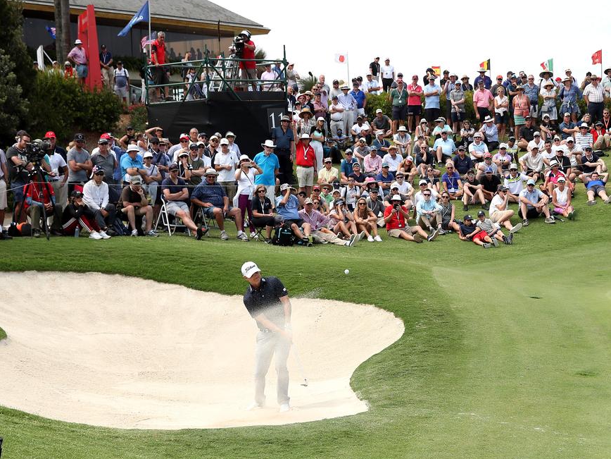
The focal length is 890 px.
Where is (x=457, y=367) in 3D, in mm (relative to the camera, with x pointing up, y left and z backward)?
(-2044, -2248, -13182)

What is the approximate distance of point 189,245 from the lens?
20.7 m

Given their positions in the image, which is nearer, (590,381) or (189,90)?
(590,381)

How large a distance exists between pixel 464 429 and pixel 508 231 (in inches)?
553

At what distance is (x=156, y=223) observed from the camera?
22.4m

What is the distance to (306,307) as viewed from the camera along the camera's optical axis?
17691 mm

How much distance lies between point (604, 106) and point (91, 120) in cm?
1902

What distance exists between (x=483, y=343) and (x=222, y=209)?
10.3 metres

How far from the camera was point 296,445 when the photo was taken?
9865mm

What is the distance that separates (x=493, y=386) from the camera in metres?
12.1

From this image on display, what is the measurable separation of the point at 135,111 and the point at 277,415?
24.5m

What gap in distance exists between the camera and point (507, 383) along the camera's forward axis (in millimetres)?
12278

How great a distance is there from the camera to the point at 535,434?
10032 millimetres

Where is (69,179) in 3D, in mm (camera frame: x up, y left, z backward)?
(1200, 5666, -21391)

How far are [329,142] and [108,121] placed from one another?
8057mm

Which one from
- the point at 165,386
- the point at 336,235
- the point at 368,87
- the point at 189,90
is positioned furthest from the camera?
the point at 368,87

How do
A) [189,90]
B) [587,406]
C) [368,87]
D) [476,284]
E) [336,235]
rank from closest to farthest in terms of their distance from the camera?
[587,406]
[476,284]
[336,235]
[189,90]
[368,87]

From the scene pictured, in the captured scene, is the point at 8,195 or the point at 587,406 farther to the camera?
the point at 8,195

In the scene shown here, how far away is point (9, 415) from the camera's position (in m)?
10.8

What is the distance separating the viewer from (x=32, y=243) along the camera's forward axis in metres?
19.7

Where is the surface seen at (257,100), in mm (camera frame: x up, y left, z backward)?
(4191, 1568, -28909)

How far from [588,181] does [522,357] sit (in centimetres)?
1416

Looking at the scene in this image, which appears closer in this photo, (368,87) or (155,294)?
(155,294)
